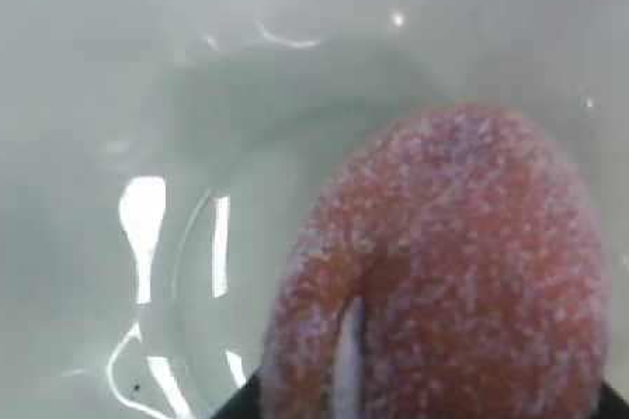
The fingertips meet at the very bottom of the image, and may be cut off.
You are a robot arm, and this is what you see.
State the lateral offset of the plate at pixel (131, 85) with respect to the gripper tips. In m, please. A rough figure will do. left: 0.06
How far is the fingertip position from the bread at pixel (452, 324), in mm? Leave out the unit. 34
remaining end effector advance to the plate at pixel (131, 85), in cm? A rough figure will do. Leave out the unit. 3
